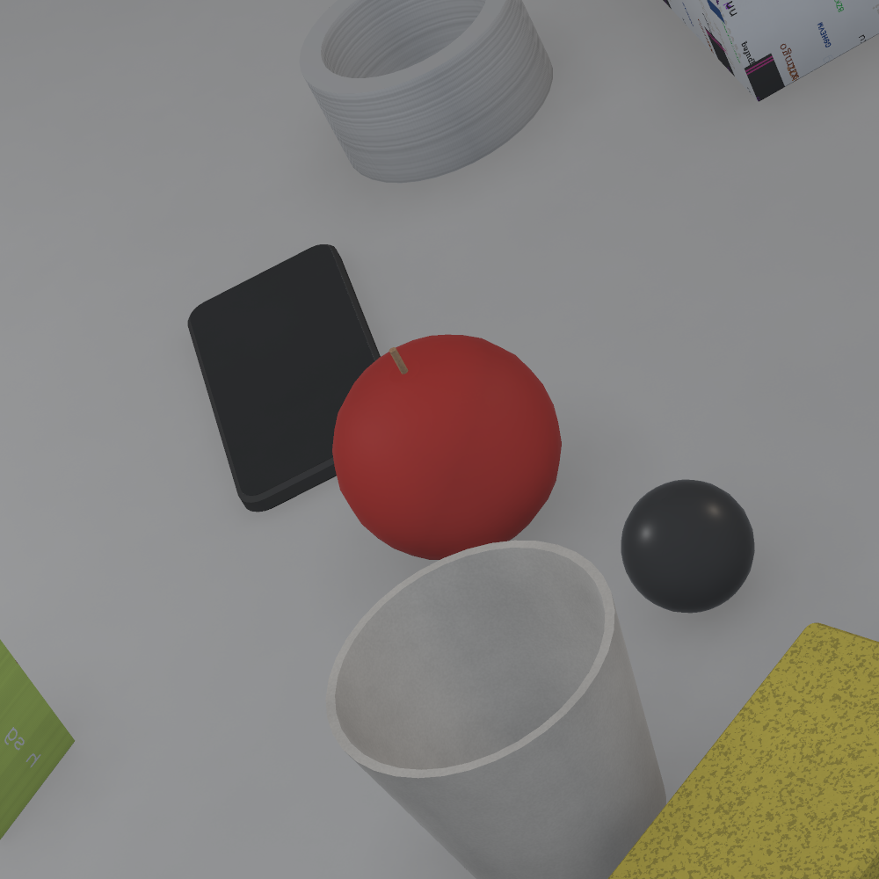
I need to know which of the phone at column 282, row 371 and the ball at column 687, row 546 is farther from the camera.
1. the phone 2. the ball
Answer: 1.
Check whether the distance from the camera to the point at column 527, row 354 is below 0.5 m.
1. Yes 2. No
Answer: 2.
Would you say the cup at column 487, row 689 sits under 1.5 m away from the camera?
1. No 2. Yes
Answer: 2.
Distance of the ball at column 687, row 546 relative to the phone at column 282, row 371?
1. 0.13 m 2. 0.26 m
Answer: 2.
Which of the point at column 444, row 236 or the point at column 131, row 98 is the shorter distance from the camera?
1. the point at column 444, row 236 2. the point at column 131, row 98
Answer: 1.
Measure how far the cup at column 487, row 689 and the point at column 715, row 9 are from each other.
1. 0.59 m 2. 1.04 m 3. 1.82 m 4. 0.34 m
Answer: 4.
